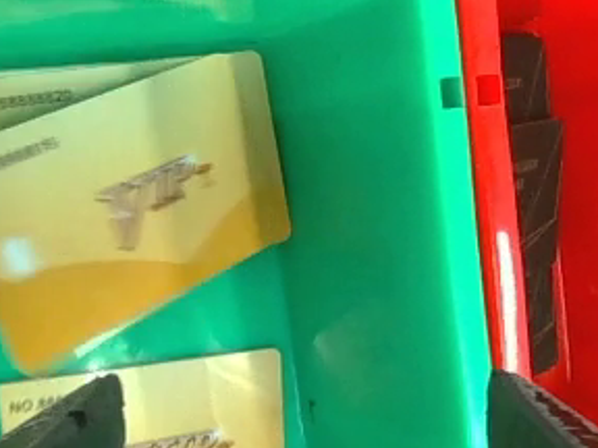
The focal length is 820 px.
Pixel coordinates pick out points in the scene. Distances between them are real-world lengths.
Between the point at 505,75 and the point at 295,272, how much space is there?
0.339 ft

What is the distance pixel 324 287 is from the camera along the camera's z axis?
22.9cm

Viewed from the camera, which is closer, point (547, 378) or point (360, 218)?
point (360, 218)

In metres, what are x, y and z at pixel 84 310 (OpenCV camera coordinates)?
(-0.054, 0.022, 0.206)

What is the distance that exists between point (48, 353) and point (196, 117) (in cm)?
7.2

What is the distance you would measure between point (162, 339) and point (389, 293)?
0.07 metres

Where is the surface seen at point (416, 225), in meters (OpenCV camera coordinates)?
(0.028, 0.000, 0.192)

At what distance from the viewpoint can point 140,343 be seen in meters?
0.23

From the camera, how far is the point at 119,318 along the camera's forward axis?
21.1cm

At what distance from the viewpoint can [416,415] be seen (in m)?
0.20

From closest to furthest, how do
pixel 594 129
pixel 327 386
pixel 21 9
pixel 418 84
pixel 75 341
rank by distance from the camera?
pixel 21 9, pixel 418 84, pixel 75 341, pixel 327 386, pixel 594 129

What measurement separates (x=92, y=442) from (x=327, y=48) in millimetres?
122

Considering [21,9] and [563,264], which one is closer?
[21,9]

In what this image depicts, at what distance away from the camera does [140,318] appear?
22.4 cm

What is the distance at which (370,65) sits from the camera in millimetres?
196

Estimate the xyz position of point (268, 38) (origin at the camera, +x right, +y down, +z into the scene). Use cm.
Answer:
(-0.8, -4.9, 22.2)

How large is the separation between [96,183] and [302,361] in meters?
0.08

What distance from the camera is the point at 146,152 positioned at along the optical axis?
0.700 ft

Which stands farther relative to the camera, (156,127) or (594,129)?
(594,129)

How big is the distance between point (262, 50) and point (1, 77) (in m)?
0.07

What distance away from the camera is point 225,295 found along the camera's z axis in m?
0.24

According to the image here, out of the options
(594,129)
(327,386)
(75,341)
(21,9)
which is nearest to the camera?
(21,9)

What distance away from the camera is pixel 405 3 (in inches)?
7.21
